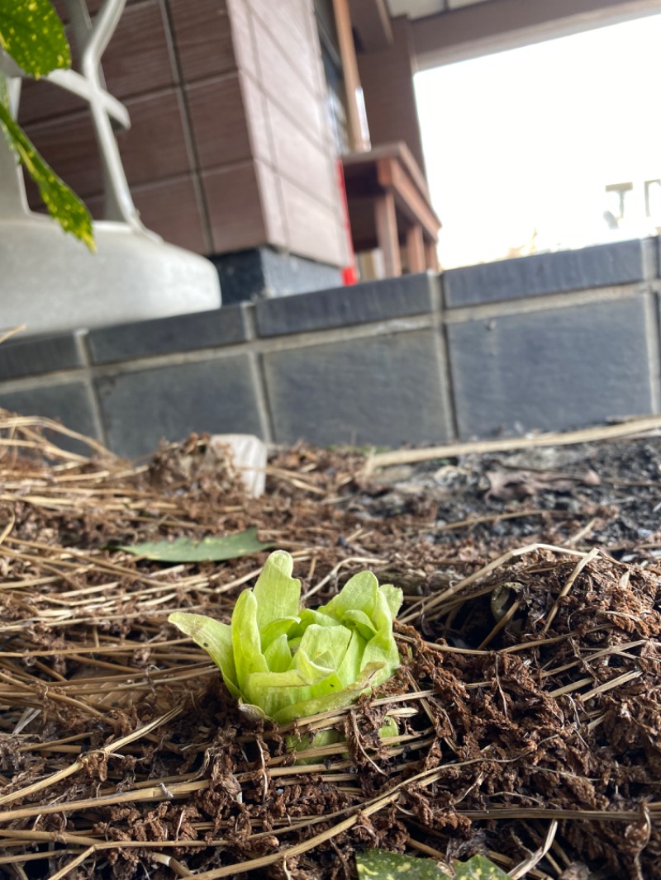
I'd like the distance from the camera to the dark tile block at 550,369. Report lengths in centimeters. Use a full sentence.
The dark tile block at 550,369 sits 78.2 cm from the camera.

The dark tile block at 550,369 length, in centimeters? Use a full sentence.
The overall length of the dark tile block at 550,369 works out to 19.0 cm.

